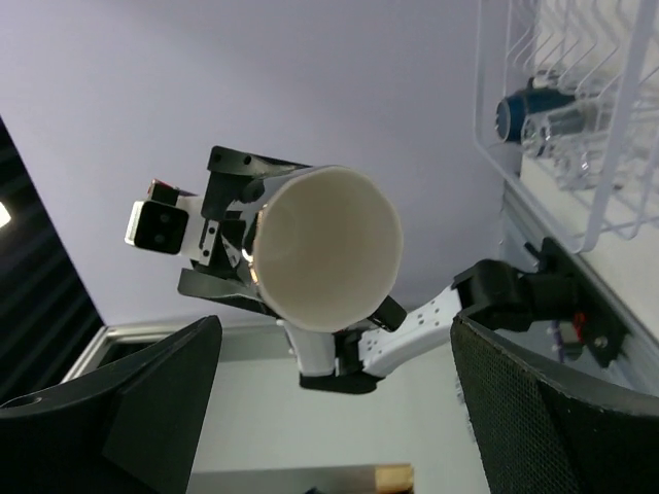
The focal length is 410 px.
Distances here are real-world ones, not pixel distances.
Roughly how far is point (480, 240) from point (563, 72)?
0.394 meters

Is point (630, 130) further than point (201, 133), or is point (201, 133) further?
point (201, 133)

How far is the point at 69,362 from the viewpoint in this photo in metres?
2.717

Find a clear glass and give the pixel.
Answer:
[562, 132]

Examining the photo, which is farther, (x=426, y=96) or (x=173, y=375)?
(x=426, y=96)

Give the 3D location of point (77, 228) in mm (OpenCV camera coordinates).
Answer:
(-542, -51, 836)

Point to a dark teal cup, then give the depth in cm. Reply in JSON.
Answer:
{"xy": [524, 113], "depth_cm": 43.7}

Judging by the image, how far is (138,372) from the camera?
0.088 m

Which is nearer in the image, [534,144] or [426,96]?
[534,144]

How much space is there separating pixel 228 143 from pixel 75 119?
27.1 cm

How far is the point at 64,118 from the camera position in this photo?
2.327ft

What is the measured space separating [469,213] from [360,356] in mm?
377

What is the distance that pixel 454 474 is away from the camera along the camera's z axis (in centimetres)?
240.7

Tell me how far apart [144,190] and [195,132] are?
168mm

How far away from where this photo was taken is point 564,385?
7.8cm

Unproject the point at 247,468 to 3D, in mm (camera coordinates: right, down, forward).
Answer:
(-595, 1423, 2655)

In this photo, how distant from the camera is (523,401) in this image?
3.41 inches

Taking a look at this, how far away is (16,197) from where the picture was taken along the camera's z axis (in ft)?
7.607

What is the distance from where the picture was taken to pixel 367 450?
8.558 feet
